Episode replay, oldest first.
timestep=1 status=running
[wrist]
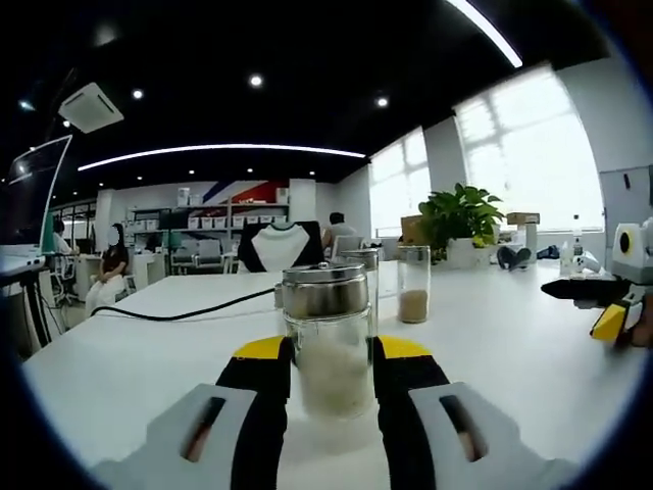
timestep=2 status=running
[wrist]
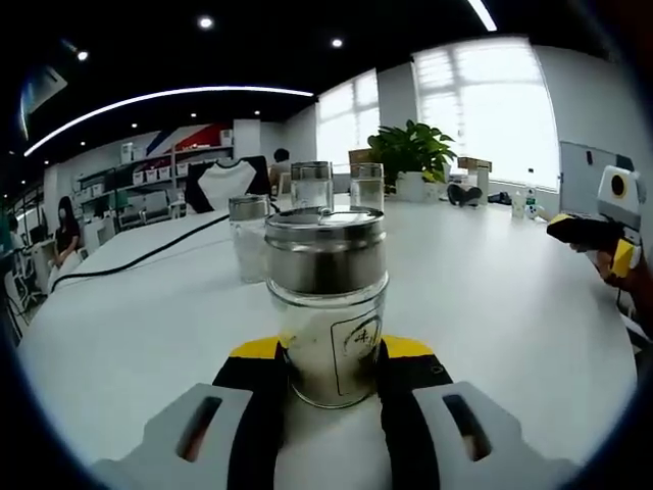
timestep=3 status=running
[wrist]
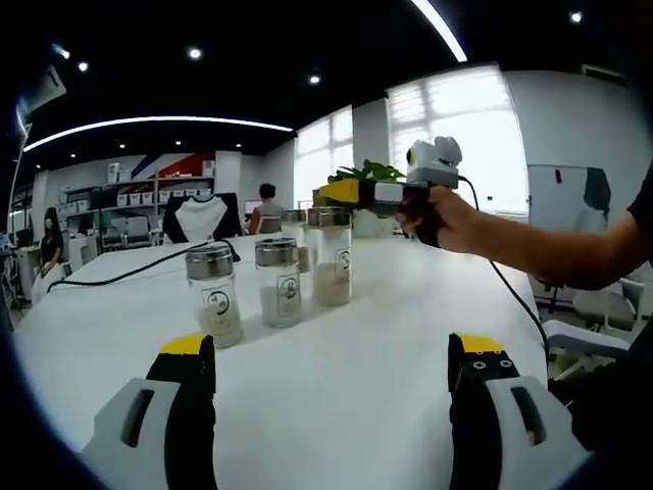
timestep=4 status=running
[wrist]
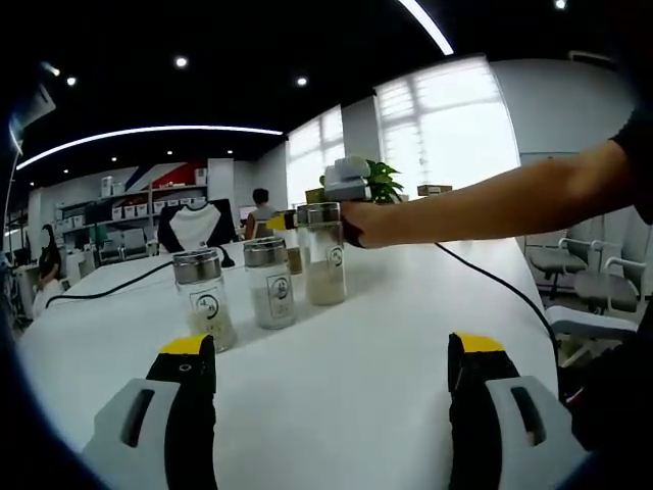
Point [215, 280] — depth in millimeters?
152

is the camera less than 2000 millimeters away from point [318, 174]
No

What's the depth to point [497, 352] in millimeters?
66

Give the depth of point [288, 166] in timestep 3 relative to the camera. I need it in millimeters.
4372

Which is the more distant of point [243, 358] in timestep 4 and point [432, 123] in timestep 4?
point [432, 123] in timestep 4

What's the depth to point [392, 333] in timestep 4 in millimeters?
176

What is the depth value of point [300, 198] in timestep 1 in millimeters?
5089

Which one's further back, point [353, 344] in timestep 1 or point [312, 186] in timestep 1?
point [312, 186] in timestep 1

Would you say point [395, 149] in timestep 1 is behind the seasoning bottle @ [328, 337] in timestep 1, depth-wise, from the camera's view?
Yes

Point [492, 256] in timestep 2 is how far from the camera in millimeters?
248

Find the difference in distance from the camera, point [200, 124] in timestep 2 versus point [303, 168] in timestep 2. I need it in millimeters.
3405

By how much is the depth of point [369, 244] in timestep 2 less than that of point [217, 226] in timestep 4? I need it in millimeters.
947

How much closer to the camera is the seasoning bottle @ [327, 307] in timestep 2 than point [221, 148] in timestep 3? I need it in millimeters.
4290

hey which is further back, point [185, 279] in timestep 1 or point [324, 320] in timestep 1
point [185, 279] in timestep 1

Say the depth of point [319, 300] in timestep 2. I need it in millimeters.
69

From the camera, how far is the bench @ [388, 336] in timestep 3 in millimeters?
186

